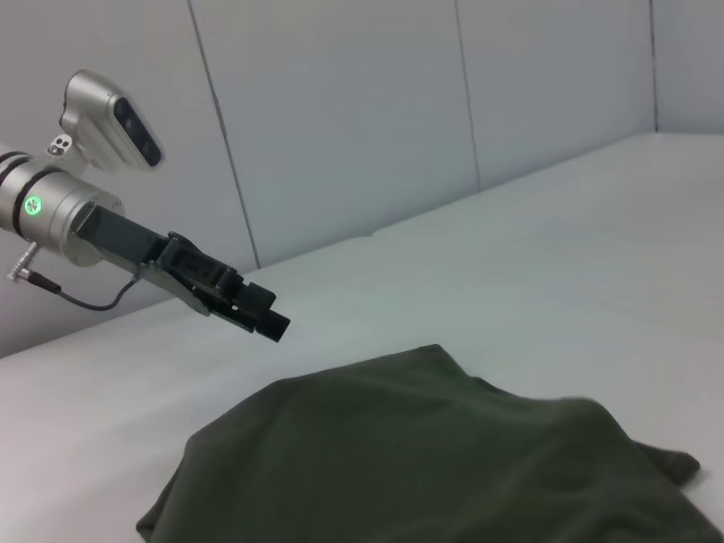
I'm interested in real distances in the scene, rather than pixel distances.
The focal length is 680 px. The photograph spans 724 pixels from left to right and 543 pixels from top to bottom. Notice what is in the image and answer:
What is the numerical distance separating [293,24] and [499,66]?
337mm

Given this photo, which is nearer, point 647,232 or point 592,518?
point 592,518

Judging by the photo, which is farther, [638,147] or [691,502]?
[638,147]

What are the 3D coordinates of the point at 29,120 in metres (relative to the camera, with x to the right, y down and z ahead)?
(-0.373, -0.170, 0.764)

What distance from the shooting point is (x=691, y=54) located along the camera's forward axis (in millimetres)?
1111

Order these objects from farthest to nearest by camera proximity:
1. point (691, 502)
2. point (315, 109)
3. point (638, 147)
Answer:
point (638, 147) → point (315, 109) → point (691, 502)

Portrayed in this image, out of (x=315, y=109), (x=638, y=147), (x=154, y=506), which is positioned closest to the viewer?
(x=154, y=506)

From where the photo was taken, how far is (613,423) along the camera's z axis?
17.11 inches

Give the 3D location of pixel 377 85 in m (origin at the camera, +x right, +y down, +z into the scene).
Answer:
(0.012, -0.262, 0.952)

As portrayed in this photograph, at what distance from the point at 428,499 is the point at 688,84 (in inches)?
38.82

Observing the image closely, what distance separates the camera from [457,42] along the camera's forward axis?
3.275 ft

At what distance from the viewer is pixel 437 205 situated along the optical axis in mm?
1044

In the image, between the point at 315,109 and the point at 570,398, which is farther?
the point at 315,109

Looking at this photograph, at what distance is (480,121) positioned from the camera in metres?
1.049

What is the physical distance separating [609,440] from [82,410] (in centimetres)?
44.0

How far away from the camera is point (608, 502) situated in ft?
1.219

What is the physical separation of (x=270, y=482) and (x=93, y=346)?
0.391 meters

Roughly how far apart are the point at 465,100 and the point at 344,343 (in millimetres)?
536

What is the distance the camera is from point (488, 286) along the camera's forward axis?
0.697 m

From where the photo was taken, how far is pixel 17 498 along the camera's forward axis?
491 mm

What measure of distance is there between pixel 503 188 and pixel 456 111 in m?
0.139

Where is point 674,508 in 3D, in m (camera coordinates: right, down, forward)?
(0.159, 0.122, 0.360)

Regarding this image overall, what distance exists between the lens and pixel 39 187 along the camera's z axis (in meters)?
0.504
